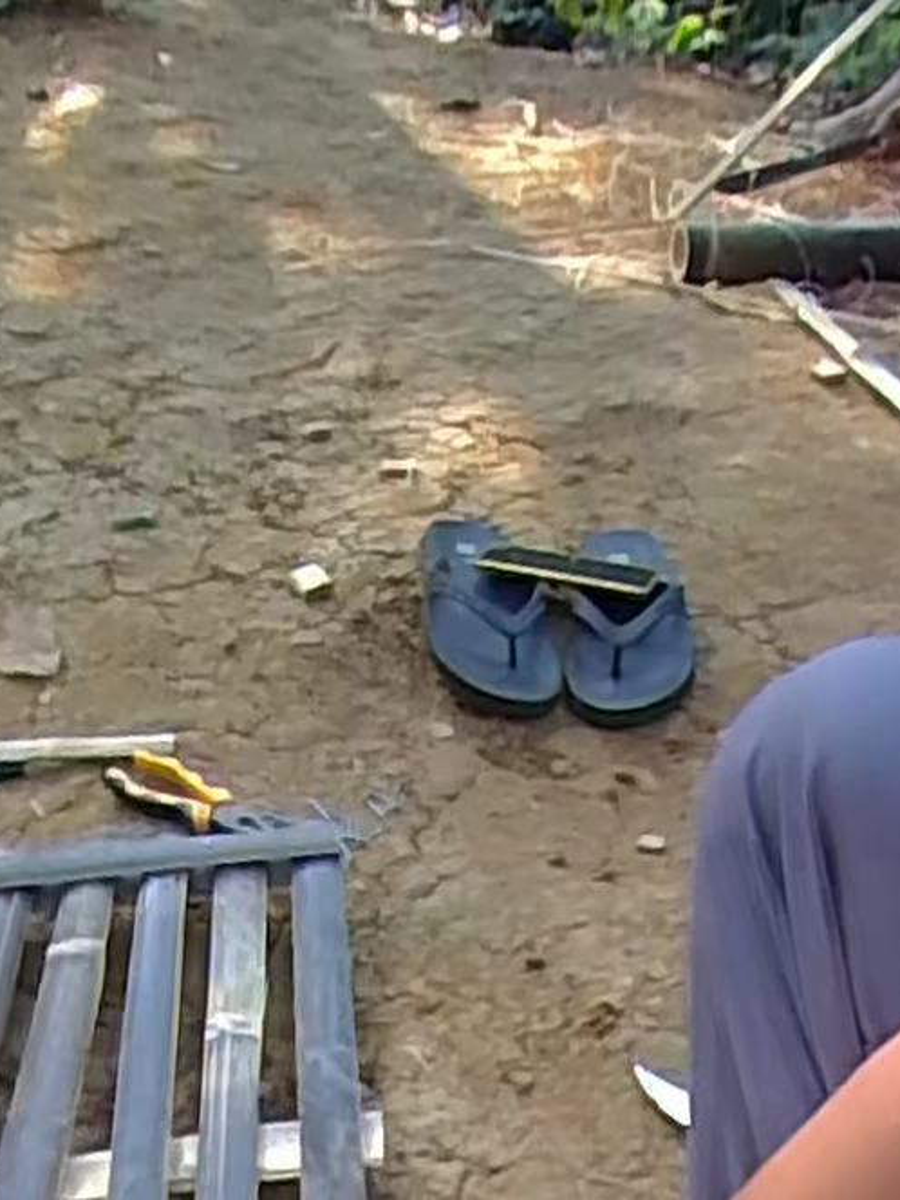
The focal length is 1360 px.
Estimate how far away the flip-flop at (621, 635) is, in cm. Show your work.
Opposite edges: (628, 528), (628, 725)
Actual size parallel to the image plane ~ 17.2 cm
Size in pixels = 725 - 528 = 197 px
Distance from the camera = focal length * actual size / size in pixels = 1360 * 17.2 / 197 = 118.7 cm
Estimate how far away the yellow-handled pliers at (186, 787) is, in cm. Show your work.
Opposite edges: (128, 759), (284, 826)
Actual size parallel to the image plane ~ 12.7 cm
Size in pixels = sqrt((284 - 128)**2 + (826 - 759)**2) = 170 px
Distance from the camera = focal length * actual size / size in pixels = 1360 * 12.7 / 170 = 101.6 cm
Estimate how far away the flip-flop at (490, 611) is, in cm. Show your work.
Opposite edges: (463, 519), (511, 715)
Actual size parallel to the image plane ~ 18.0 cm
Size in pixels = sqrt((511 - 463)**2 + (715 - 519)**2) = 202 px
Distance from the camera = focal length * actual size / size in pixels = 1360 * 18.0 / 202 = 121.2 cm
